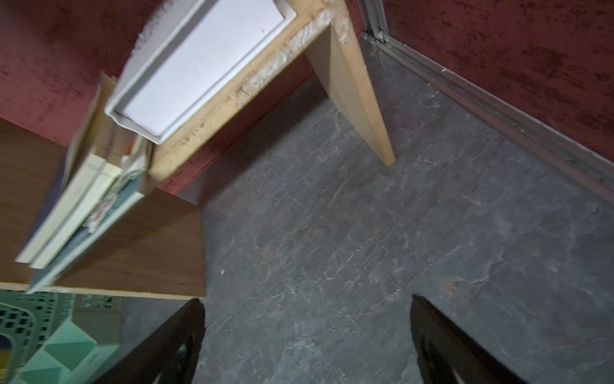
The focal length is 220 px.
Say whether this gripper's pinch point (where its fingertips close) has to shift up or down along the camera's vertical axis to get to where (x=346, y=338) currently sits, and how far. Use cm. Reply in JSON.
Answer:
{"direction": "down", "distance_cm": 11.1}

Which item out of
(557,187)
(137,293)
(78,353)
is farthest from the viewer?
(78,353)

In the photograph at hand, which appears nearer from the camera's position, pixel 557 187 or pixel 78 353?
pixel 557 187

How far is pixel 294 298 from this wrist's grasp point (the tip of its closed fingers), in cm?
22.6

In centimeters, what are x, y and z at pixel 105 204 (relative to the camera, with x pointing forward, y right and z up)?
(17.3, -15.9, -1.2)

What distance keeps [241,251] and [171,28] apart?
31.6 cm

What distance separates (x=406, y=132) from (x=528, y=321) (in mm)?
227

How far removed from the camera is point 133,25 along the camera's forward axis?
0.36 meters

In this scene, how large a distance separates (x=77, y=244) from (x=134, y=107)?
0.12m

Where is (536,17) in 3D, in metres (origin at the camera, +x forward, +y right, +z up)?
(0.217, 0.235, 0.160)

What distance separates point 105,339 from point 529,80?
80.8cm

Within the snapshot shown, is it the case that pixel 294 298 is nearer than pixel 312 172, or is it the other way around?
pixel 294 298

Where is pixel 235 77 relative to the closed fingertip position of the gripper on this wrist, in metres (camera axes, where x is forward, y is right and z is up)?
(0.064, -0.050, 0.127)

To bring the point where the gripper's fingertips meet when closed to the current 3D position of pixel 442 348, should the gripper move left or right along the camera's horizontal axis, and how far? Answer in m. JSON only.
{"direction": "right", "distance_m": 0.045}

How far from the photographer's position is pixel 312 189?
0.36 m

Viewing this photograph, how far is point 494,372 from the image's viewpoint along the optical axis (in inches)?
2.06

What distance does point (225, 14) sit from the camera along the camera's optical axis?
5.38 inches

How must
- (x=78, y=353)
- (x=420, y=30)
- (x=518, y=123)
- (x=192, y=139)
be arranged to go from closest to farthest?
(x=192, y=139), (x=518, y=123), (x=420, y=30), (x=78, y=353)

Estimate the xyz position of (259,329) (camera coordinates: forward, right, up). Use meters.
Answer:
(0.308, -0.062, -0.188)

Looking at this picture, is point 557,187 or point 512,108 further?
point 512,108

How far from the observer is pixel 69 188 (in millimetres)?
163

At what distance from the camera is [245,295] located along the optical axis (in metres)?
0.34

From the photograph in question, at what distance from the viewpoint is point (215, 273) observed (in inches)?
15.44

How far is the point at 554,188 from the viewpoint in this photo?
0.693ft

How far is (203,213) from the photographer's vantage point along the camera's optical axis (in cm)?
48.5

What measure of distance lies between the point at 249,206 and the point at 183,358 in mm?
344

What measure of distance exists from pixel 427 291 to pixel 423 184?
0.388 feet
